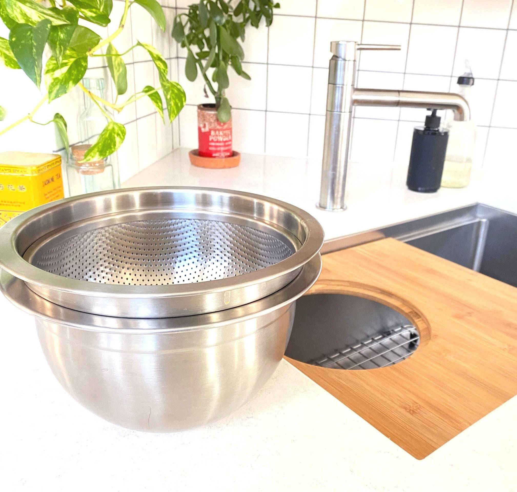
| the black soap dispenser width (real) | 0.2 feet |
| the clear glass bottle near column 460, row 140 grasp width | 0.2 feet |
| the glass jar with cork long side | 0.6 feet |
| length (the black soap dispenser) | 0.5 feet |
| physical length of the clear glass bottle near column 460, row 140 | 0.8 feet |
| the black soap dispenser distance to camera | 5.1 feet |
